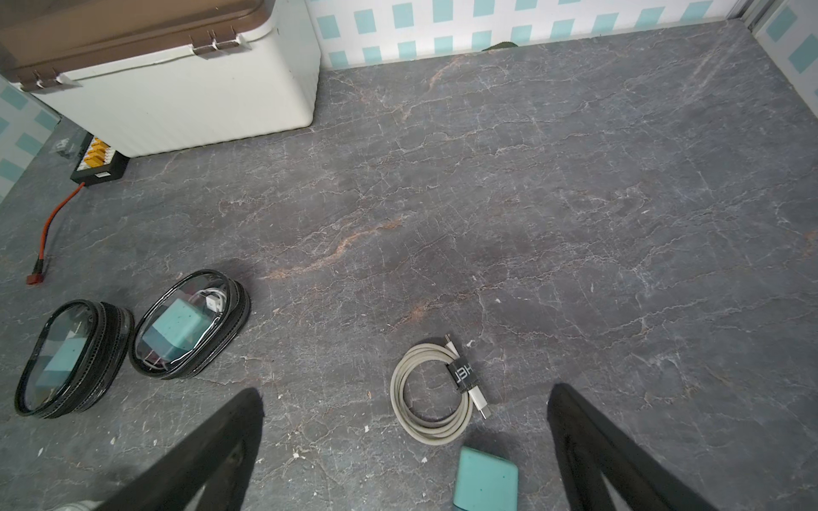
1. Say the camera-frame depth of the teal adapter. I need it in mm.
202 millimeters.
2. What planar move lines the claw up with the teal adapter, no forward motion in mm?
Right by 57 millimeters / down by 140 millimeters.
